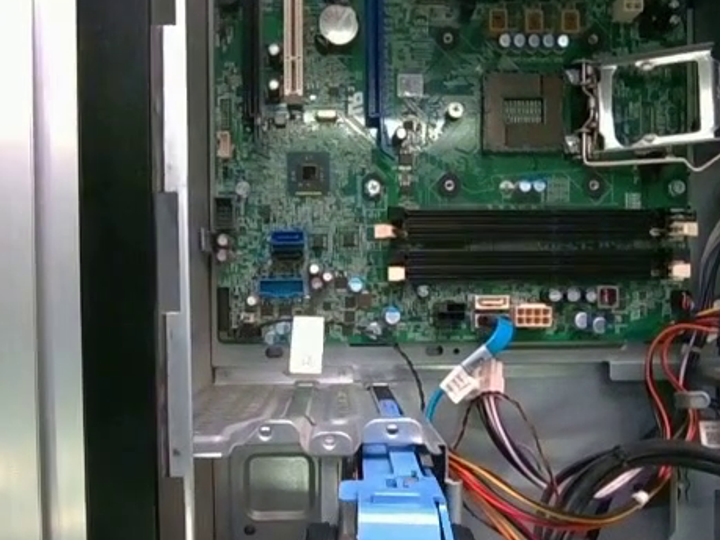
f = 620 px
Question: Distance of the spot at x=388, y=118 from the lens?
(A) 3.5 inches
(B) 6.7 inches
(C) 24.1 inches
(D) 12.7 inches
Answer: D

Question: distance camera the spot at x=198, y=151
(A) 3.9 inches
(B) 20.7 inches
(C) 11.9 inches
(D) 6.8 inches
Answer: C

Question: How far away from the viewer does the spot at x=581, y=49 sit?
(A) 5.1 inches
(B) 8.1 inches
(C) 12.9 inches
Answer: C

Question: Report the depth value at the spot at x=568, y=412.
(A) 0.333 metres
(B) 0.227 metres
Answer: A

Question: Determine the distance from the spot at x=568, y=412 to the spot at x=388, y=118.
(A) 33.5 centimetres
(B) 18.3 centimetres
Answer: B

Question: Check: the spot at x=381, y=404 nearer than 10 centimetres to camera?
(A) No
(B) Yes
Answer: A

